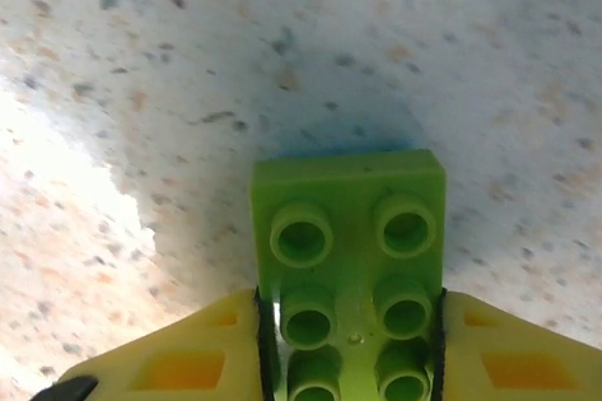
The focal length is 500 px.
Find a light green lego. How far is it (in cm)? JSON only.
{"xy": [348, 227], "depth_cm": 7.9}
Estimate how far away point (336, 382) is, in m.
0.085
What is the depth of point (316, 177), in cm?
7.7
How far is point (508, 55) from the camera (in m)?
0.090
